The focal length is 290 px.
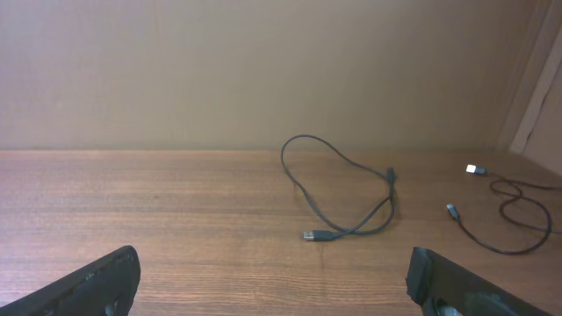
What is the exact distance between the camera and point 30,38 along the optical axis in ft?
1.79

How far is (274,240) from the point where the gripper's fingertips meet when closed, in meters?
0.29

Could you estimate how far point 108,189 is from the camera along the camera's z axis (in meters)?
0.48

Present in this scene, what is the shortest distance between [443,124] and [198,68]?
1.759 feet

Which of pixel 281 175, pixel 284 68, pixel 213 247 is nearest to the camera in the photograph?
pixel 213 247

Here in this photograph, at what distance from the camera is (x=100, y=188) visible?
488 millimetres

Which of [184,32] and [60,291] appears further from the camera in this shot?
[184,32]

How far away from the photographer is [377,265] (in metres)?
0.34

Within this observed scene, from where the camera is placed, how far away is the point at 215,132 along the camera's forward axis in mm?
629

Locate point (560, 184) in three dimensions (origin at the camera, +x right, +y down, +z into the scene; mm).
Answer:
(500, 49, 501)

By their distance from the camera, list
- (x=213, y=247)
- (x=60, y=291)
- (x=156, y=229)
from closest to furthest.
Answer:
1. (x=60, y=291)
2. (x=213, y=247)
3. (x=156, y=229)

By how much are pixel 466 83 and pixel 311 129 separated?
1.094ft

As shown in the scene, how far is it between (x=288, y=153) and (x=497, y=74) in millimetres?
458

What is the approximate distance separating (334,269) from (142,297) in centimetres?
21.0

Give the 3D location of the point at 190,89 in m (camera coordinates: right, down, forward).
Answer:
(-0.181, -0.139, 0.589)

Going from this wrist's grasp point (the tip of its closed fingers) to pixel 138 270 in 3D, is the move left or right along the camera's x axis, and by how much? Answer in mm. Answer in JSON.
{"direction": "left", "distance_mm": 47}

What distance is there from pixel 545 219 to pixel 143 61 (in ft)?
2.40

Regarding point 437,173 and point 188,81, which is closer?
point 437,173

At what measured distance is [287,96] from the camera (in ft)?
1.95

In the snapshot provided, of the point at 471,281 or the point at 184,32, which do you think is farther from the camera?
the point at 184,32

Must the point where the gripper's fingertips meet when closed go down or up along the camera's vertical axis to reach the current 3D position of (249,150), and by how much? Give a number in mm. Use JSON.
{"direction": "up", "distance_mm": 49}

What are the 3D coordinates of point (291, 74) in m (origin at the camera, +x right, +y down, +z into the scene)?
(0.026, -0.168, 0.576)

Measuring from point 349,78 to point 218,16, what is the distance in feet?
0.93

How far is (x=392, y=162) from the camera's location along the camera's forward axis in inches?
22.67

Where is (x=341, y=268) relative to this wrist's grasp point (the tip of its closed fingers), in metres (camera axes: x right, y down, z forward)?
(0.073, 0.095, 0.236)

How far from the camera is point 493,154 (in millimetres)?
618

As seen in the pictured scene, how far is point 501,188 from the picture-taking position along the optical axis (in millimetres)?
491
